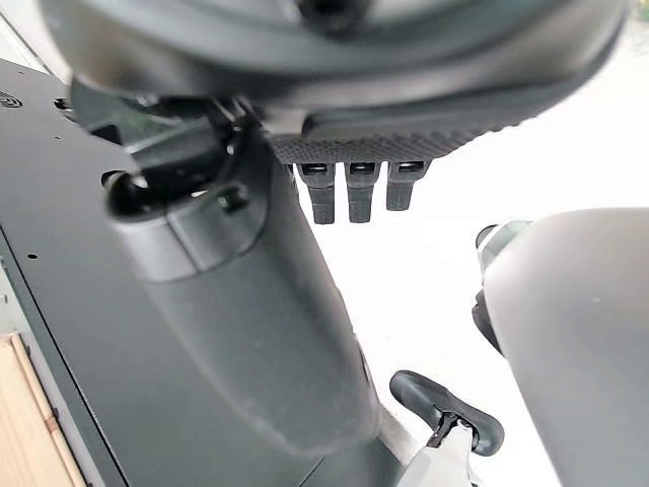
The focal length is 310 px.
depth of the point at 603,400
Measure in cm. 6.8cm
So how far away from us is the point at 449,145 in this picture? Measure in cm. 7.7cm
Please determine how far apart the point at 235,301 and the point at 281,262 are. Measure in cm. 1.2cm
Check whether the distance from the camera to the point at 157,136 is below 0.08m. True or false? true
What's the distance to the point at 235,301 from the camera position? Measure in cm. 6.2cm
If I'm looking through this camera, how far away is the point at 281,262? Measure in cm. 6.5cm
